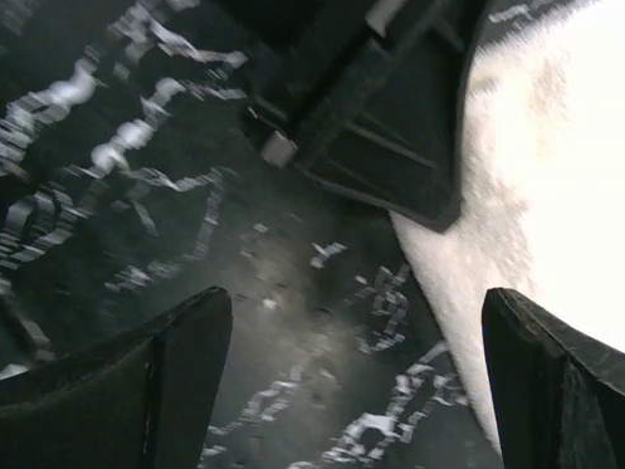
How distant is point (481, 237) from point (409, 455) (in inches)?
4.19

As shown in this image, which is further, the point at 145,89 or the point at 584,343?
the point at 145,89

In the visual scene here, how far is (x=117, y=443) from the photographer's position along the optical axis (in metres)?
0.087

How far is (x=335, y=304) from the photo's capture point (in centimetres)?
24.7

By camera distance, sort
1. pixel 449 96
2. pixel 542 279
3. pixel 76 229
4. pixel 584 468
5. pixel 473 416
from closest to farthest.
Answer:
pixel 584 468 → pixel 449 96 → pixel 542 279 → pixel 473 416 → pixel 76 229

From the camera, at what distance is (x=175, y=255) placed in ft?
0.840

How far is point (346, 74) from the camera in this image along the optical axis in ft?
0.506

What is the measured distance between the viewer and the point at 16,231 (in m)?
0.265

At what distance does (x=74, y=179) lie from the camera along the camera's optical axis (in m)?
0.260

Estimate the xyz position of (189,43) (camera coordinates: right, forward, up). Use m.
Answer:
(-0.054, 0.251, 0.085)

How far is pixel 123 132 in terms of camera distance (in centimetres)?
25.7

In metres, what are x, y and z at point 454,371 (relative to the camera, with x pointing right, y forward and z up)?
(0.065, 0.241, -0.062)

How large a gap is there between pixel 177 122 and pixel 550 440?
0.210 m

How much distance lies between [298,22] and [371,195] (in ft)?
0.226

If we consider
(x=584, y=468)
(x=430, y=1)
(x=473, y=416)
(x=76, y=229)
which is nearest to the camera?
(x=584, y=468)

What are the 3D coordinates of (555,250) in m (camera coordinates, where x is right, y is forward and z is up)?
(0.103, 0.219, -0.007)

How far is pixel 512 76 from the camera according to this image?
0.726 feet

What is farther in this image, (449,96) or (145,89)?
(145,89)

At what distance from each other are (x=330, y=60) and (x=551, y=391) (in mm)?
100

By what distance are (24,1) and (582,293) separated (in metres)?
0.277

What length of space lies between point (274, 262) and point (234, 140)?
0.057 meters

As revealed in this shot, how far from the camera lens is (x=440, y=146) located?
18.9 centimetres
